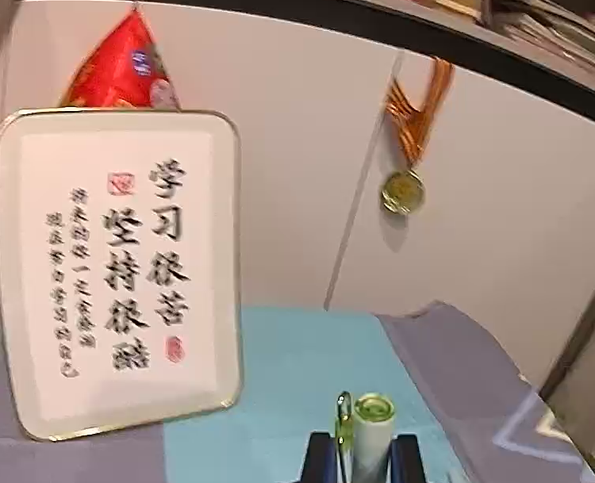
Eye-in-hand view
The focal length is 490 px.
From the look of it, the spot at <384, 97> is 0.638 m from the camera.
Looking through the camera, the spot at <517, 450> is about 0.405 m away.
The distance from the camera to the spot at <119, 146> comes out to 0.344 m.
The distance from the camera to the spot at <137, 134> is 0.350 m.
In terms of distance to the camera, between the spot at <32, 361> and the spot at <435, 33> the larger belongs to the spot at <435, 33>.
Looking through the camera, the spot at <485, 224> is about 0.747 m away.
